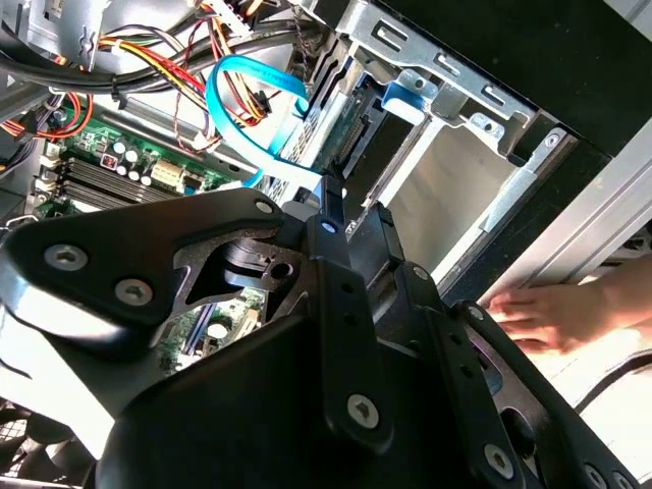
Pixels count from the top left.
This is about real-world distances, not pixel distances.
| point-to-point distance the point at (x=99, y=218)–the point at (x=377, y=374) | 2.5 inches |
| the point at (x=87, y=141) z distance from camera | 11.6 inches |
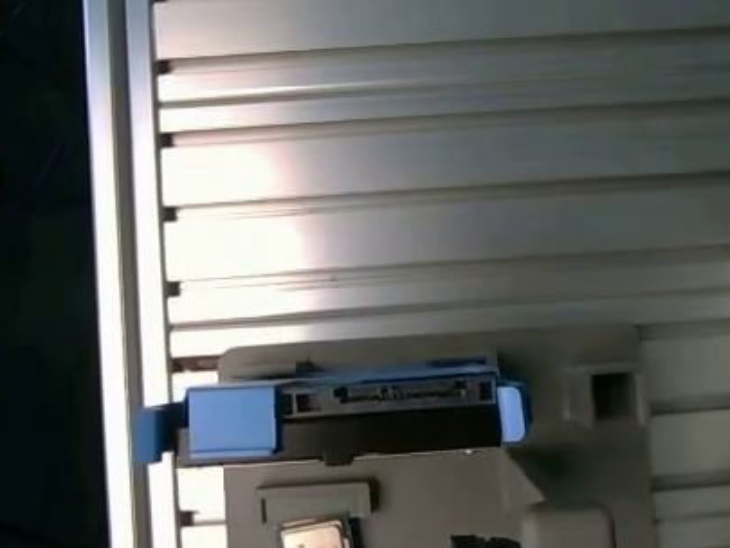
| point-to-point distance the point at (x=74, y=74)–the point at (x=491, y=478) | 45.9 inches |
| the point at (x=667, y=381) z distance from camera | 14.2 inches |
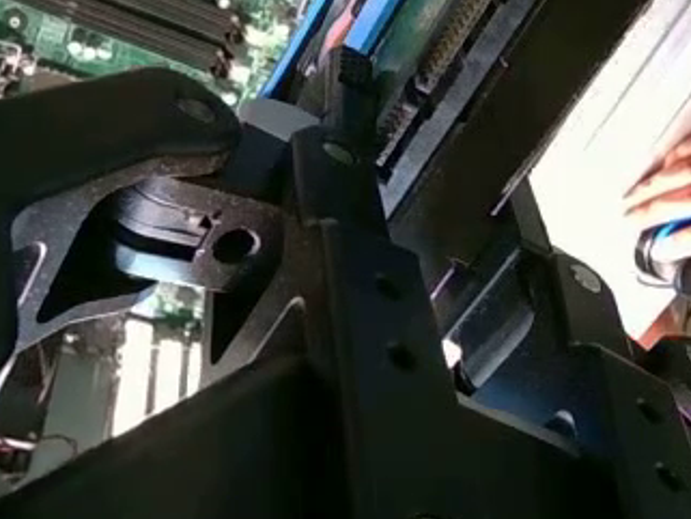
| point-to-point distance the point at (x=517, y=199)–the point at (x=22, y=121) | 3.0 inches |
| the point at (x=496, y=166) z distance from camera | 5.2 inches |
